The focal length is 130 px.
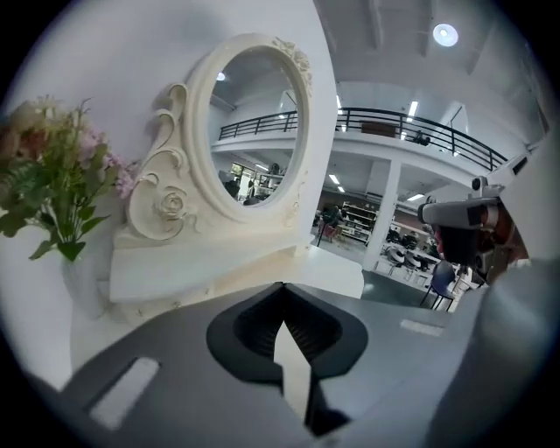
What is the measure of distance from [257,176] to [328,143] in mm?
3397

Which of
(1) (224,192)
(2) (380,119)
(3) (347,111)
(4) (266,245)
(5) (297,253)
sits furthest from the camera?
(3) (347,111)

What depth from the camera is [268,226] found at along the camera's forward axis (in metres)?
0.53

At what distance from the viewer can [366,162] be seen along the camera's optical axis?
2.66 metres

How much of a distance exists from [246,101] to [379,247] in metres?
6.32

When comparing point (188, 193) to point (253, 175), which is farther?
point (253, 175)

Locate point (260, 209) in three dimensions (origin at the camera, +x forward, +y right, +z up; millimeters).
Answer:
(452, -72, 44)

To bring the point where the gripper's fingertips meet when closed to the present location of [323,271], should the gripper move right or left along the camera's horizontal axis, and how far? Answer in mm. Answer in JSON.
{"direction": "right", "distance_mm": 168}

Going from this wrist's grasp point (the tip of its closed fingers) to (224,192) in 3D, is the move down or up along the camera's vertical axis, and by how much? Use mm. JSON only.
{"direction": "up", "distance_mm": 126}

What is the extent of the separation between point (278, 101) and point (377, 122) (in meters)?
3.08

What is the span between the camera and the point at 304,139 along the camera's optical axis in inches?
21.32

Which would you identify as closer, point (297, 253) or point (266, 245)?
point (266, 245)

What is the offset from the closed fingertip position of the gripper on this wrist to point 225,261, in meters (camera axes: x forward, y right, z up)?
(0.151, -0.126, -0.029)

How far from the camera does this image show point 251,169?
4060mm

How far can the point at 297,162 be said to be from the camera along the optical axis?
1.873 ft

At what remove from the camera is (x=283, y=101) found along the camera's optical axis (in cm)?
338.4

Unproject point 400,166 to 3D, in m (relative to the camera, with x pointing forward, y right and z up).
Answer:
(1.909, 2.274, 1.063)

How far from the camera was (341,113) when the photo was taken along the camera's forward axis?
2507 millimetres

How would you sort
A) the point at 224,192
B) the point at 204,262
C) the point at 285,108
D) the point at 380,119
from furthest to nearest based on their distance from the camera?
1. the point at 285,108
2. the point at 380,119
3. the point at 224,192
4. the point at 204,262

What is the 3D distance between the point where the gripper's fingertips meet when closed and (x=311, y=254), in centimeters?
58.5

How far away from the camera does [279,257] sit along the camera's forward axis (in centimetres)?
53.7

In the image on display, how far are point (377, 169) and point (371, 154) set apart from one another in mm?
772

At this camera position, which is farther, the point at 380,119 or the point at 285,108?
the point at 285,108

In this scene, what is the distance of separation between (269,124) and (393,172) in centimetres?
372.0

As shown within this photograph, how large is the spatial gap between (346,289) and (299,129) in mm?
704

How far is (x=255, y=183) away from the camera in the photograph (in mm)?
4045

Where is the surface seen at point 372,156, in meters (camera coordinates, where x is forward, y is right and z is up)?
(2.213, 1.850, 1.344)
